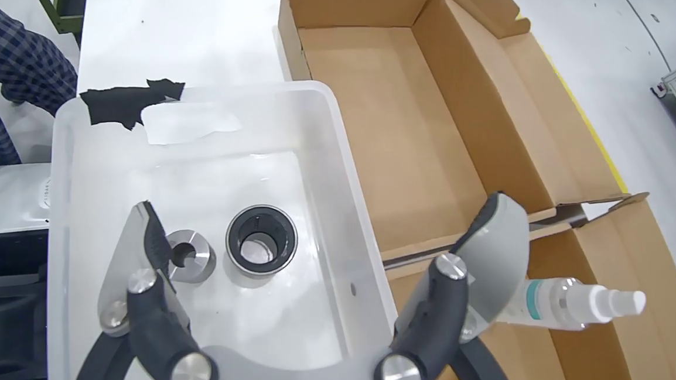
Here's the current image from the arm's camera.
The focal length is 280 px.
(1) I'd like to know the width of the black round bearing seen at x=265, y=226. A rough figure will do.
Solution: 50 millimetres
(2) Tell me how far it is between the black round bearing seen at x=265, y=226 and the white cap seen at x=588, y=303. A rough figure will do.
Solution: 243 millimetres
